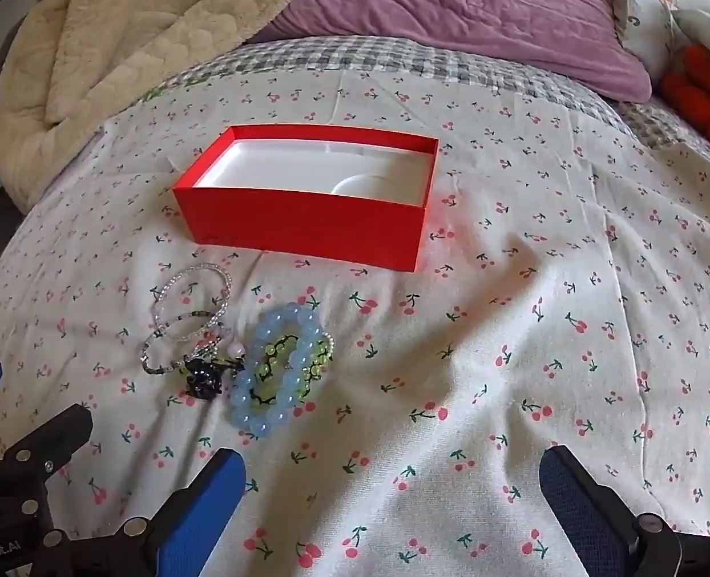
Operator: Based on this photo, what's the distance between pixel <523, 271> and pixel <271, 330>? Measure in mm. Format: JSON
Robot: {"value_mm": 171}
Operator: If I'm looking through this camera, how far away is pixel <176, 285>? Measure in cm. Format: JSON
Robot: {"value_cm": 24.0}
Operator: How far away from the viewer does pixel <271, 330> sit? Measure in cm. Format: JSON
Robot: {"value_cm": 21.4}
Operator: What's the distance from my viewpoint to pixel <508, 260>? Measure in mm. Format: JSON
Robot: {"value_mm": 238}
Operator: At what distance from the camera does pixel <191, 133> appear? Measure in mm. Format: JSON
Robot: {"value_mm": 353}
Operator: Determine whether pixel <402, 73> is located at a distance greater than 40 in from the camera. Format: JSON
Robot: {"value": false}
